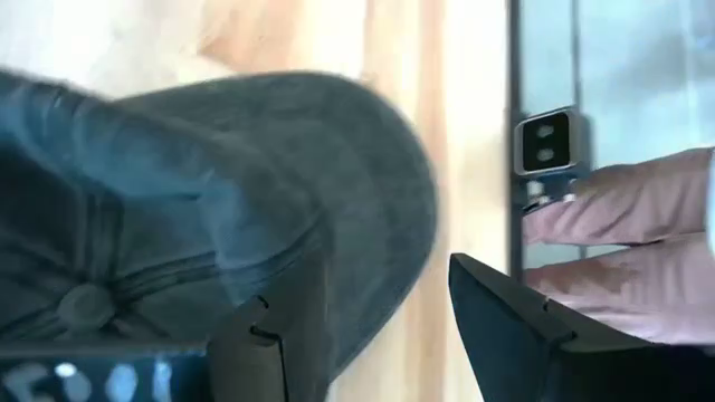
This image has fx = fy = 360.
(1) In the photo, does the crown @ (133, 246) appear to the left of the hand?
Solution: yes
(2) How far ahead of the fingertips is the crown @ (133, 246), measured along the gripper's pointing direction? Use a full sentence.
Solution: Only counting the approach direction, the crown @ (133, 246) is forward of the fingertip plane by 34 mm.
